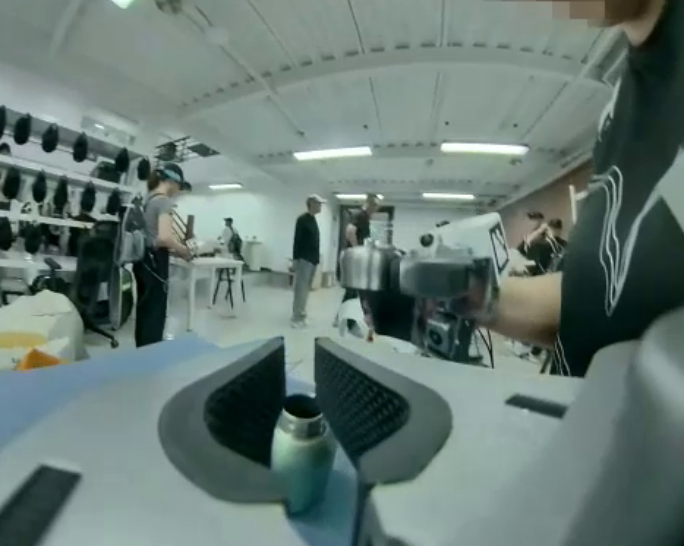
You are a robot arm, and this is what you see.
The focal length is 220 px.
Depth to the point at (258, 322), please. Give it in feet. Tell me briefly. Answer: It's 9.0 feet away.
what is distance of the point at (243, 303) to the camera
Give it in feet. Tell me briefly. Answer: I'd say 11.0 feet.
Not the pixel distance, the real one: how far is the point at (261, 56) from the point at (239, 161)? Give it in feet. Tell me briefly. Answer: They're about 8.2 feet apart.
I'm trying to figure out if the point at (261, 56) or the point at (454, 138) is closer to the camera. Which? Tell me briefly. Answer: The point at (261, 56) is in front.
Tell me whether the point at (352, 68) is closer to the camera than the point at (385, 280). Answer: no
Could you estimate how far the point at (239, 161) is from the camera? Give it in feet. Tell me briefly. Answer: Approximately 11.7 feet.
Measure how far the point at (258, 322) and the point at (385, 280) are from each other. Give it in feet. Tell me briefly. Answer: Approximately 9.4 feet.
